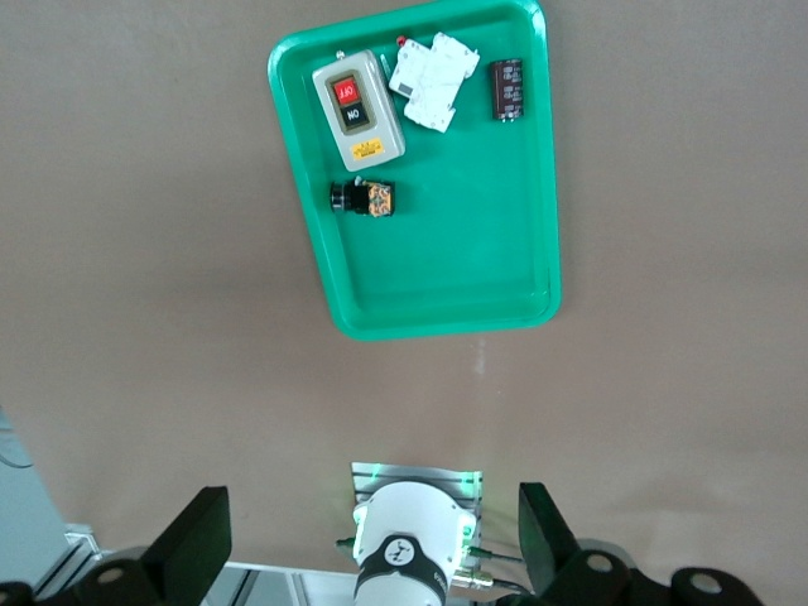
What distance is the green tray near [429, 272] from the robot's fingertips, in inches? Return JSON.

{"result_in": 16.5}

